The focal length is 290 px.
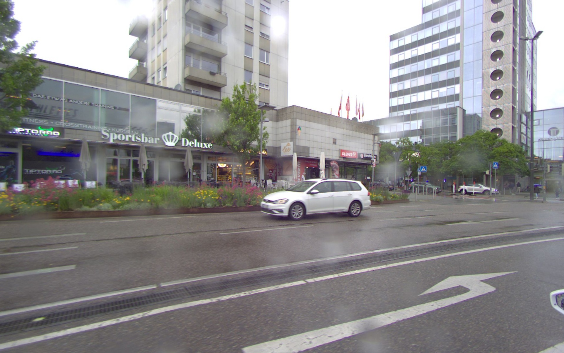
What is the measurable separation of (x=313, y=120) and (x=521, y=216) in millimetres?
19972

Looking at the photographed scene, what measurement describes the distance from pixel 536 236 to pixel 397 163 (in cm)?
5540

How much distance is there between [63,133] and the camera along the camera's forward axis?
694 inches

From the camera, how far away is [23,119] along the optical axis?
56.2ft

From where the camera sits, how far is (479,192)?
3039 centimetres

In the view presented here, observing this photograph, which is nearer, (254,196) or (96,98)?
(254,196)

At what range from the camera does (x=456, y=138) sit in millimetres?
54381

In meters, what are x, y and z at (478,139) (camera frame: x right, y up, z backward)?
(33.73, 6.56, -50.06)

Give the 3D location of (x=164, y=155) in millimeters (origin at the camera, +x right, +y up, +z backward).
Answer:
(-9430, 1765, -22764)

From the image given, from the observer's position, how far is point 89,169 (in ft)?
63.9

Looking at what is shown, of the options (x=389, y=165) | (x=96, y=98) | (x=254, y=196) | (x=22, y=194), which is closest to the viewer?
(x=22, y=194)

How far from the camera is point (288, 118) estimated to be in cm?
2746

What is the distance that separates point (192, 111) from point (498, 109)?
59203mm

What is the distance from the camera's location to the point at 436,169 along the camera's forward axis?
54.9m

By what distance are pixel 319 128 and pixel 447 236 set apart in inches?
916

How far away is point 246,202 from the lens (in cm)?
1259

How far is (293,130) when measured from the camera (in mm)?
27290

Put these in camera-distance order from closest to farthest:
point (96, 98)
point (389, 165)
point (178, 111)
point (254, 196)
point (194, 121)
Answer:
point (254, 196) → point (96, 98) → point (178, 111) → point (194, 121) → point (389, 165)

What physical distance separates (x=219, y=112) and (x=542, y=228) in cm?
2027

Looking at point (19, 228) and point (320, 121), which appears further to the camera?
point (320, 121)

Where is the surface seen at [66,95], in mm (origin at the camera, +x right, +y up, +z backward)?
(-13848, 5098, -18429)

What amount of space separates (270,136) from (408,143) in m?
43.8

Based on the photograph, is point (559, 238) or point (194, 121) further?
point (194, 121)
